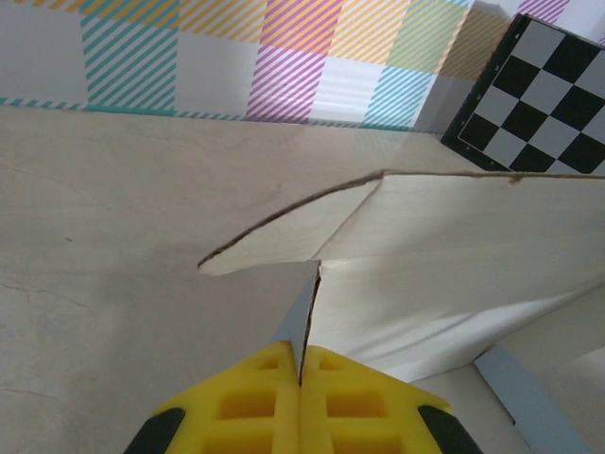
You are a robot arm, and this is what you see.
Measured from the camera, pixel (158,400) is 19.7 cm away.
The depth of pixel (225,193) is 33.5 cm.
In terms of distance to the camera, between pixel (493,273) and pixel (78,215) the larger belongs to pixel (78,215).
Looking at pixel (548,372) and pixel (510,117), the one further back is pixel (510,117).
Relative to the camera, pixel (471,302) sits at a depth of 13.9 cm.
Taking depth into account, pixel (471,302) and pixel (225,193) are 24.2 cm apart.
